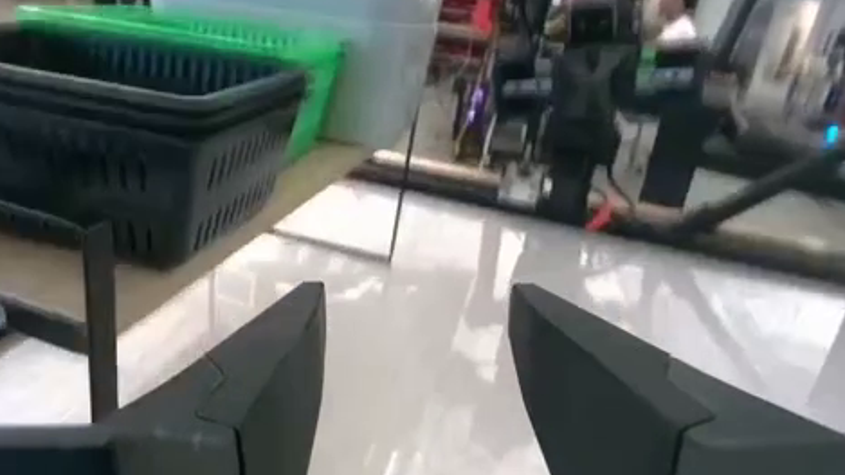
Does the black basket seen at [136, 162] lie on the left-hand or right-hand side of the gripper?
Left.
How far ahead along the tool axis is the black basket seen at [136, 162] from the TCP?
9.5cm.
